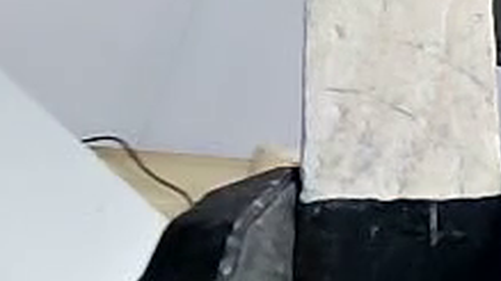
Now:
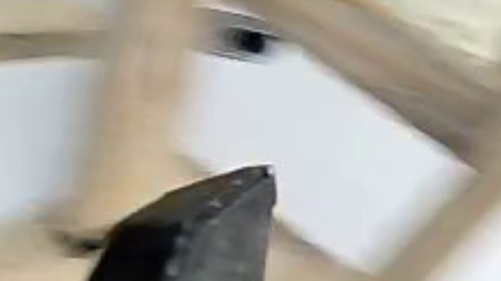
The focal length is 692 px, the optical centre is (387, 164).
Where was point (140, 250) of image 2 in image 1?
on the gripper
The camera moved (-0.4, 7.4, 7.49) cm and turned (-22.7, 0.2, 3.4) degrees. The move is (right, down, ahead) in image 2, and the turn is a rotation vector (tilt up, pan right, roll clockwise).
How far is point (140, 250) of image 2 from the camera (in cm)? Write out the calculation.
Match in image 1: it moves with the camera, so can't triangulate
Estimated depth ~ 7.0 cm
